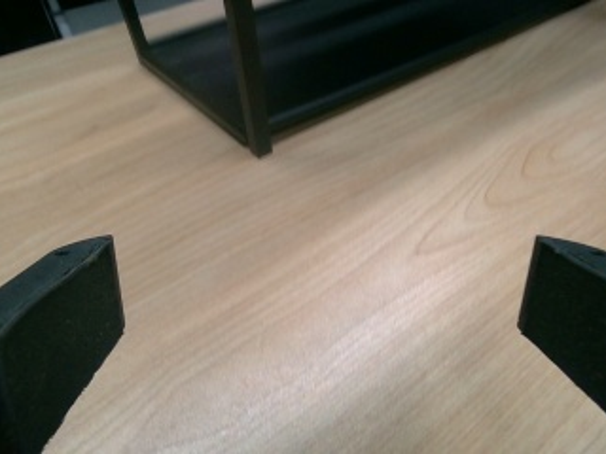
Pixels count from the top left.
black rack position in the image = (250, 86)
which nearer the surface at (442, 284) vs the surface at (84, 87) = the surface at (442, 284)
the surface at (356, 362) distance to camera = 0.14 m
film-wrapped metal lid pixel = no film-wrapped metal lid in this image
